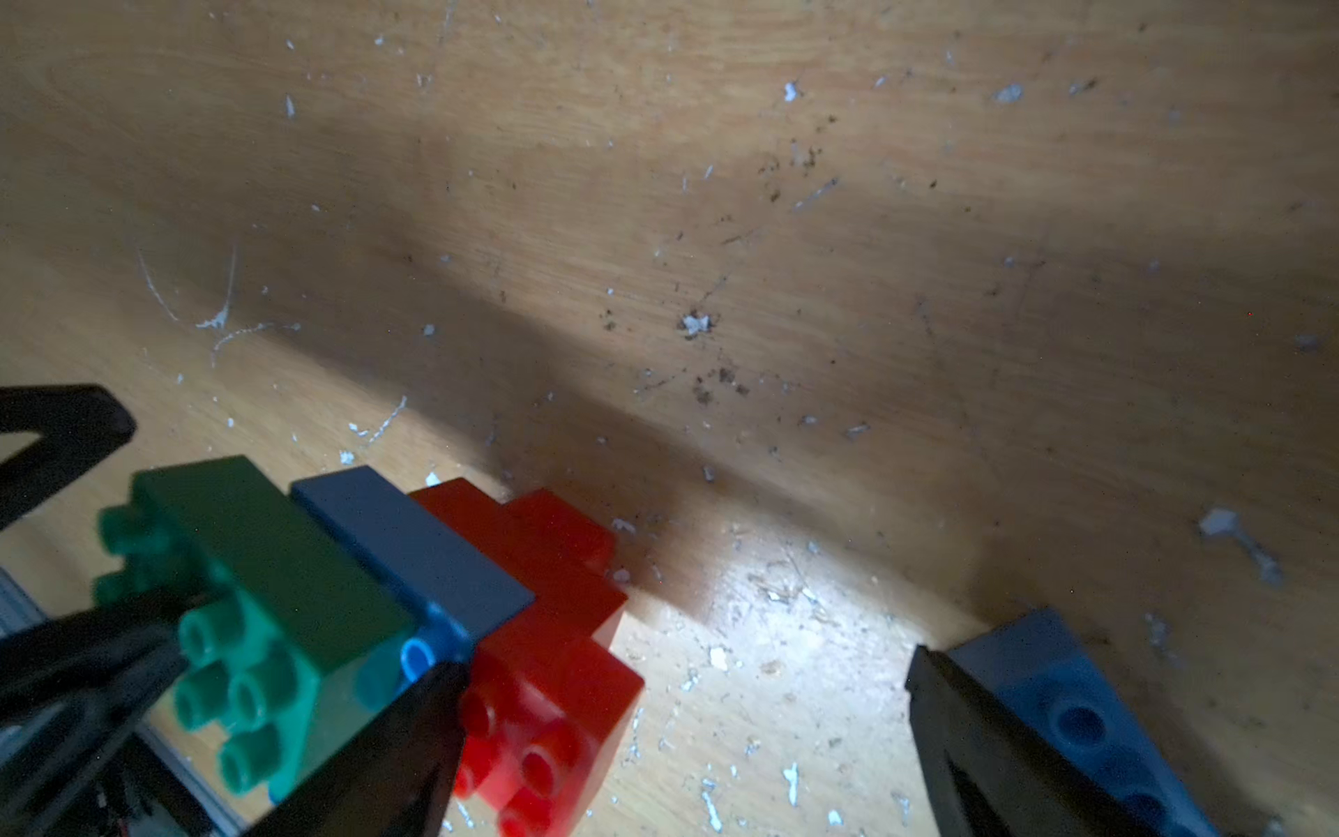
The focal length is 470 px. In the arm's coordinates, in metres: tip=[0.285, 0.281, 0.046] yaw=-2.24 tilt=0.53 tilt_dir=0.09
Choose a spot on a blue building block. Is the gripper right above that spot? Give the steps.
Blue building block: at (1029, 660)
Going straight down, the gripper lands at: (730, 597)
Error right in the image: about 0.066 m
Error up in the image: about 0.005 m, ignoring height (the point only appears below the landing spot because of the viewpoint)
Image right, in the arm's axes = (cos(yaw), sin(yaw)) = (cos(-2.24), sin(-2.24)) = (-0.620, -0.784)
Image up, in the arm's axes = (-sin(yaw), cos(yaw)) = (0.784, -0.620)
Move = error right * image right + error up * image up = 0.066 * (-0.620, -0.784) + 0.005 * (0.784, -0.620) = (-0.037, -0.055) m
New position = tip + move = (0.285, 0.281) + (-0.037, -0.055) = (0.248, 0.226) m
Length of the move = sqrt((-0.037)^2 + (-0.055)^2) = 0.066 m
Lined up (within 0.02 m)? 0.066 >= 0.02, so no
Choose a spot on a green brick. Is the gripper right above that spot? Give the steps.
Green brick: at (290, 646)
Going straight down, the gripper lands at: (730, 597)
Error right in the image: about -0.056 m
Error up in the image: about 0.016 m, ignoring height (the point only appears below the landing spot because of the viewpoint)
Image right, in the arm's axes = (cos(yaw), sin(yaw)) = (cos(-2.24), sin(-2.24)) = (-0.620, -0.784)
Image up, in the arm's axes = (-sin(yaw), cos(yaw)) = (0.784, -0.620)
Move = error right * image right + error up * image up = -0.056 * (-0.620, -0.784) + 0.016 * (0.784, -0.620) = (0.047, 0.034) m
New position = tip + move = (0.285, 0.281) + (0.047, 0.034) = (0.332, 0.315) m
Length of the move = sqrt(0.047^2 + 0.034^2) = 0.058 m
Lined up (within 0.02 m)? 0.058 >= 0.02, so no
